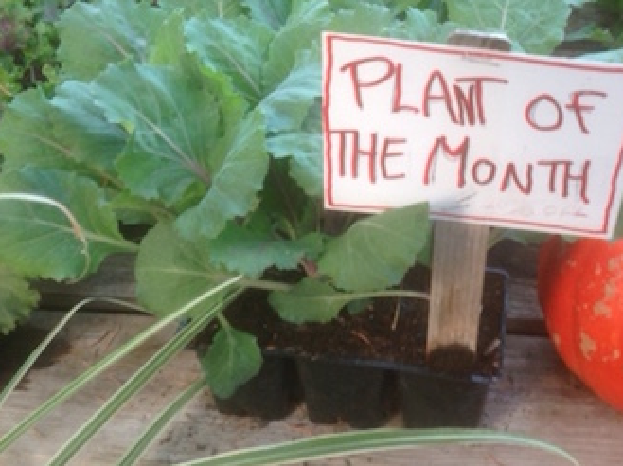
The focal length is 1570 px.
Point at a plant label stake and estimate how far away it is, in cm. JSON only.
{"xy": [459, 268], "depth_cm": 86.8}
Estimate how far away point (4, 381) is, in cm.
99.9
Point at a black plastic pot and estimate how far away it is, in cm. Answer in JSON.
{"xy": [368, 374], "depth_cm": 92.4}
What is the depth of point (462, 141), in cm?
80.0
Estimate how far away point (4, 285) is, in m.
0.950
